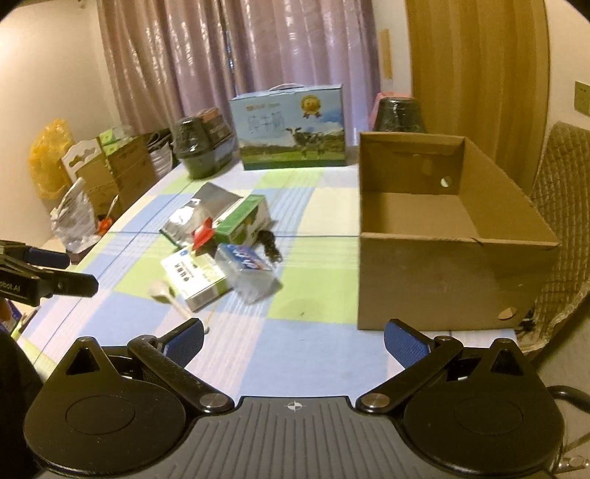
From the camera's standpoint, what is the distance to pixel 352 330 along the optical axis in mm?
300

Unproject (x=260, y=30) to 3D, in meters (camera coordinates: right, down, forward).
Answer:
(-0.186, -1.245, 1.152)

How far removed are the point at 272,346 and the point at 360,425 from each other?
0.261 metres

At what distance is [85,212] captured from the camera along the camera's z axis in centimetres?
103.5

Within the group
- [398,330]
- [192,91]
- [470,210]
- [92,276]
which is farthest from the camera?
[192,91]

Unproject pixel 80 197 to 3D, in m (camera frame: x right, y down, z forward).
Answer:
(-1.006, -0.273, 1.000)

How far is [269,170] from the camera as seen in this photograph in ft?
2.262

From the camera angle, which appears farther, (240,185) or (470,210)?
(240,185)

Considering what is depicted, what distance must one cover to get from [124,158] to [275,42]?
40.72 inches

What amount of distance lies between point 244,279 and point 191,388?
0.278 meters

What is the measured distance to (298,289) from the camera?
0.364 metres

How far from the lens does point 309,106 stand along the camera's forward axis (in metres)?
0.565

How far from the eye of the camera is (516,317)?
23.6 cm

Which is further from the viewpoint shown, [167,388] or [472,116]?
[472,116]

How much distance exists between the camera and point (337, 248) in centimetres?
41.8

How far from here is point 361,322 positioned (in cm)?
29.0

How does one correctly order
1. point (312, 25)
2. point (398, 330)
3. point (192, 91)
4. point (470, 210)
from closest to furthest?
point (398, 330) → point (470, 210) → point (312, 25) → point (192, 91)

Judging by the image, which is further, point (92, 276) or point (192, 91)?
point (192, 91)

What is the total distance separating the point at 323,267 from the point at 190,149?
1.614 ft

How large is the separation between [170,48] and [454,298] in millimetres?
1911

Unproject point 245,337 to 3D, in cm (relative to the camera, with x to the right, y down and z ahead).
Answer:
(-5.7, 9.6, 31.1)

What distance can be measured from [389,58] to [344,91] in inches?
19.38

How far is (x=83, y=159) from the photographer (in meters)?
1.212
